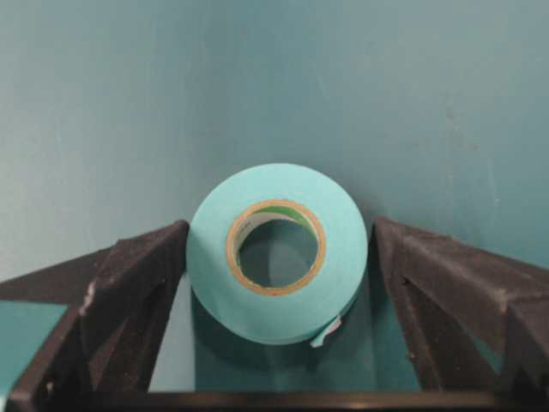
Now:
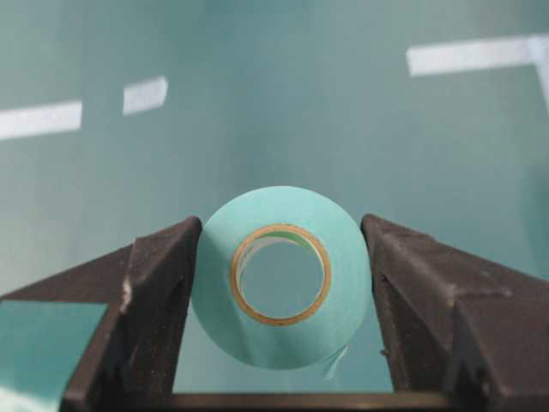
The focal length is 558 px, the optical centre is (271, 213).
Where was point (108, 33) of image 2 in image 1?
out of view
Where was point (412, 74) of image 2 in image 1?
out of view
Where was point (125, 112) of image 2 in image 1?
out of view
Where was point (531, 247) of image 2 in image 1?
out of view
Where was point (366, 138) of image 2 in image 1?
out of view
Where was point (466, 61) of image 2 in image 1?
out of view
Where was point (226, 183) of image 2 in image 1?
[220, 36]
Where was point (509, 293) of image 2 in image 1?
on the gripper
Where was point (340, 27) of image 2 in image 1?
out of view
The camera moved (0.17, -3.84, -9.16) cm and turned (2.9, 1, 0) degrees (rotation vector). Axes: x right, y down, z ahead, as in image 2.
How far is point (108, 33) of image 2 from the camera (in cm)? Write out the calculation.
Same point in image 1: out of view, so can't triangulate
Depth ≈ 34.9 cm
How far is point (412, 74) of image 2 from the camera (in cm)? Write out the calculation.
Same point in image 1: out of view, so can't triangulate
Depth ≈ 31.4 cm
